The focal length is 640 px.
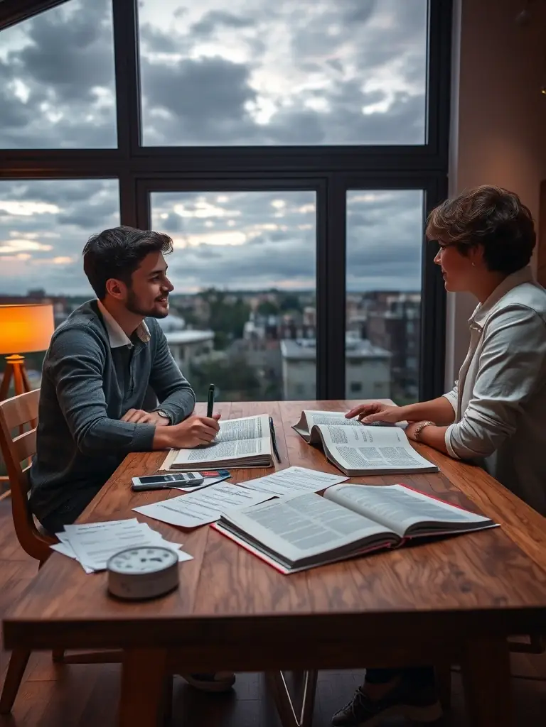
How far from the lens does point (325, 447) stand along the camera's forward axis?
1.59m

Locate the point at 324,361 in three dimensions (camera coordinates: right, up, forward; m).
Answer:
(0.29, 0.01, 3.54)

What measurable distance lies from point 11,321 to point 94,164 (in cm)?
101

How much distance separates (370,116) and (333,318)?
110 cm

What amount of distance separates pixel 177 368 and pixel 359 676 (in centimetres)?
117

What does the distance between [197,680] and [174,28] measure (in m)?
3.08

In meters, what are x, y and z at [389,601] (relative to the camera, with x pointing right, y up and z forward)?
(0.15, -0.31, 0.84)

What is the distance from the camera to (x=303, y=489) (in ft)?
4.22

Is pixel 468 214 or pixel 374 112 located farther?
pixel 374 112

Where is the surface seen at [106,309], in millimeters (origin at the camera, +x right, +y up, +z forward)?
(-518, 170, 1994)

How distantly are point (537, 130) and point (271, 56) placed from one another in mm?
1429

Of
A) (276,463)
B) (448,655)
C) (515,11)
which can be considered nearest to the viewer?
(448,655)

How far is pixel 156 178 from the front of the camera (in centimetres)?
339

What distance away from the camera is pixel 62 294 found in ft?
11.6

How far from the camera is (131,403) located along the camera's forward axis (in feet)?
6.72

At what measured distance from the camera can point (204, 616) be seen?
2.64 ft

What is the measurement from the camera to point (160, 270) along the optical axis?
2.02 meters

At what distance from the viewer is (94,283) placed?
1983 millimetres

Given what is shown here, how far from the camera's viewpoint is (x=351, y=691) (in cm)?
177

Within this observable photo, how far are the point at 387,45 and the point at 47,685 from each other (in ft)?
10.8

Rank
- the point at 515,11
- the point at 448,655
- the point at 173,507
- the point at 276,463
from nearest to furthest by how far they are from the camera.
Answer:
the point at 448,655
the point at 173,507
the point at 276,463
the point at 515,11

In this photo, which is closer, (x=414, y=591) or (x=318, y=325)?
(x=414, y=591)

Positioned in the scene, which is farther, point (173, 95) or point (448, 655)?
point (173, 95)
